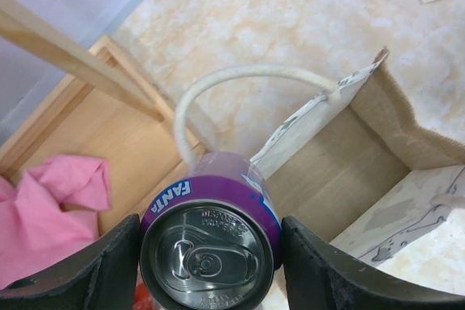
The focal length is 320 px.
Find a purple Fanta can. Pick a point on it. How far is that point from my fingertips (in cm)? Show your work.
Where the fingertips would meet: pixel (213, 224), depth: about 14.9 cm
Purple Fanta can: pixel (210, 259), depth: about 12.3 cm
Forward = object depth - fingertip depth = 12.3 - 14.9 = -2.6 cm
Right of the fingertips: about -0.1 cm
Down from the fingertips: about 1.0 cm
Straight-line distance = sqrt(forward^2 + right^2 + down^2) = sqrt((-2.6)^2 + (-0.1)^2 + 1.0^2) = 2.8 cm
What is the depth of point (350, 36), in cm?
41.6
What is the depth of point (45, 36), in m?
0.238
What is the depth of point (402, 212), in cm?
31.0
